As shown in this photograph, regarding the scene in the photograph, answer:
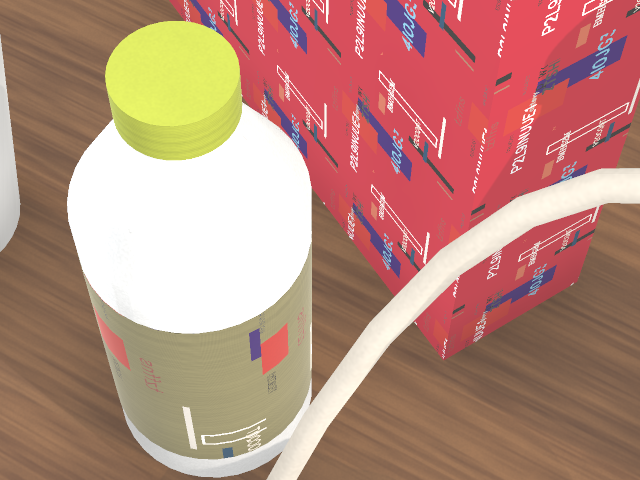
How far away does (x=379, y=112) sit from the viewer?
1.278 feet

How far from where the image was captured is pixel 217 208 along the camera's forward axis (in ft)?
1.031

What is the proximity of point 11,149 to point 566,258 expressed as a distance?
0.185m

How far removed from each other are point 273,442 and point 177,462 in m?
0.031

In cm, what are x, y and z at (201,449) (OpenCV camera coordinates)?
(-3.6, 6.3, 40.3)

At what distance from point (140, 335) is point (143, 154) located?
5.9cm

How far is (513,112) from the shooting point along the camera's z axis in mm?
334

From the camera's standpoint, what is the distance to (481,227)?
0.165 m

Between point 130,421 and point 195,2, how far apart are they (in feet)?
0.541

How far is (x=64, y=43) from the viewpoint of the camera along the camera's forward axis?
51.4 cm

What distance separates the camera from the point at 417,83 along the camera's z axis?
35.7cm

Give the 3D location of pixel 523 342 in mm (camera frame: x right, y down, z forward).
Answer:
(68, 34, 448)

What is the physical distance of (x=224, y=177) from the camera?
312 millimetres

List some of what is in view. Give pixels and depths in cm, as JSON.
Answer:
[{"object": "bottle", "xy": [197, 255], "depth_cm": 31.9}]

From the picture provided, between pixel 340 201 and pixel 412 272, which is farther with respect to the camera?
pixel 340 201

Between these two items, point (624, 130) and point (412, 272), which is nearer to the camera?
point (624, 130)

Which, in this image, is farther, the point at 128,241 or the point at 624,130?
the point at 624,130

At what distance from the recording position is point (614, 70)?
0.349 metres
